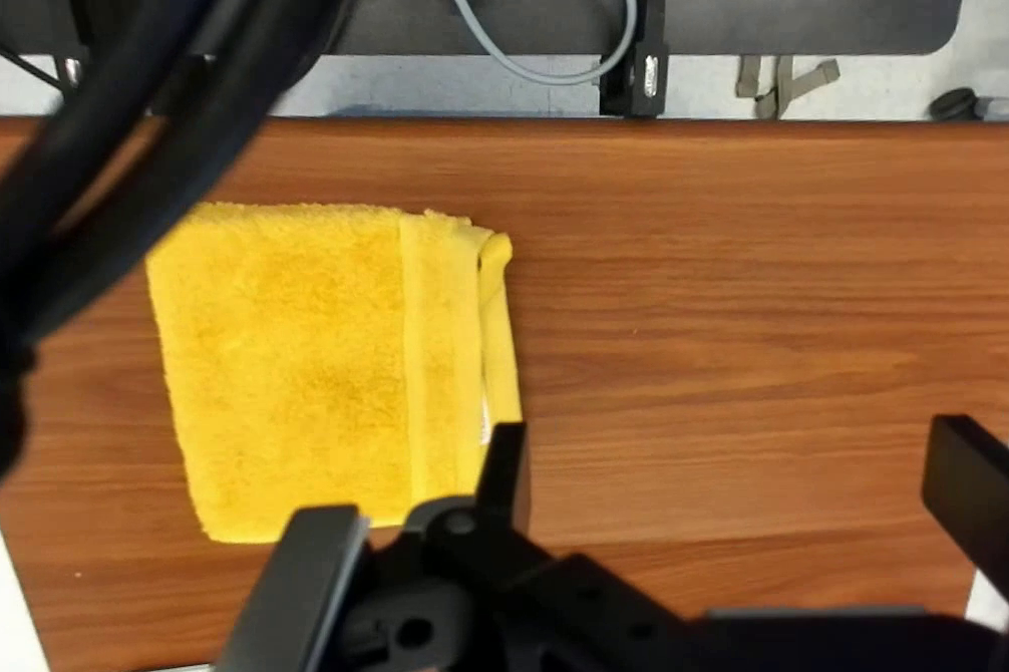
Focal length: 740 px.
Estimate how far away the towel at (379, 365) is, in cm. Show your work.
Physical size ≈ 16.2 cm
Edges: (165, 377), (514, 358)
Apparent size = √((514 - 165)² + (377 - 358)²) = 350 px
Distance from the camera = focal length · physical size / apparent size = 740 · 16.2 / 350 = 34.3 cm
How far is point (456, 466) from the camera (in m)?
0.38
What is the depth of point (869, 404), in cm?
43.6
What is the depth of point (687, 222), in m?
0.38
